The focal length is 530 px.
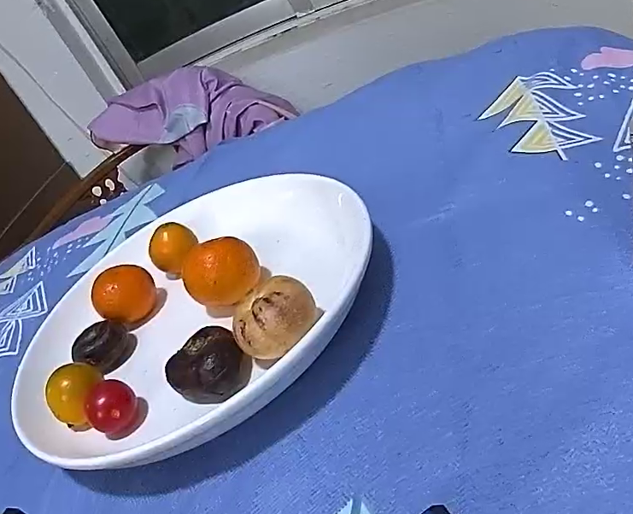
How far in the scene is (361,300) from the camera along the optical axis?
29.5 cm

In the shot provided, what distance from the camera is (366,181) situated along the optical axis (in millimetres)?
402

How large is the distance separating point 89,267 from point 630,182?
1.546 ft

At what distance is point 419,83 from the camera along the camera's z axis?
1.674 ft

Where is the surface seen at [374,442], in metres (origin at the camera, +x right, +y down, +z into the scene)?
(0.027, 0.079, 0.217)

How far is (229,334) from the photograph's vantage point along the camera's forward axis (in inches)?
10.62

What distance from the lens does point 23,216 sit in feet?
3.960

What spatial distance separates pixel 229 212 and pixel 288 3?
44.64 inches

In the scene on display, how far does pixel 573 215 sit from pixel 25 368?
372 millimetres

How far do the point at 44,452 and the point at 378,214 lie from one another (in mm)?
257

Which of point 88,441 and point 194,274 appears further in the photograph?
point 194,274

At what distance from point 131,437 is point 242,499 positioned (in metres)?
0.083

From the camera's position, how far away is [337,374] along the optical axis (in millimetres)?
257

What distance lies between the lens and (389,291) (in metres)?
0.293

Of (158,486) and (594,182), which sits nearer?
(158,486)

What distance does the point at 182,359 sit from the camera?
0.265m

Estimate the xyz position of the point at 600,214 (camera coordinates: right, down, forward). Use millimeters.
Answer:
(167, -33, 278)

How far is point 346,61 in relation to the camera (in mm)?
1290

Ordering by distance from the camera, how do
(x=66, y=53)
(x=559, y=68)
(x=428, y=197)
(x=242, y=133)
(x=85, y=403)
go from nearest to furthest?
(x=85, y=403) < (x=428, y=197) < (x=559, y=68) < (x=242, y=133) < (x=66, y=53)

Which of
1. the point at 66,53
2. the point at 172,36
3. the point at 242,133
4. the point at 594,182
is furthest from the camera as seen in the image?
the point at 172,36

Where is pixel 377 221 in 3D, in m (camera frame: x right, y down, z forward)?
(0.041, -0.024, 0.351)

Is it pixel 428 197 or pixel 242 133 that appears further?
pixel 242 133

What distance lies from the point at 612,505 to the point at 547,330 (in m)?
0.093
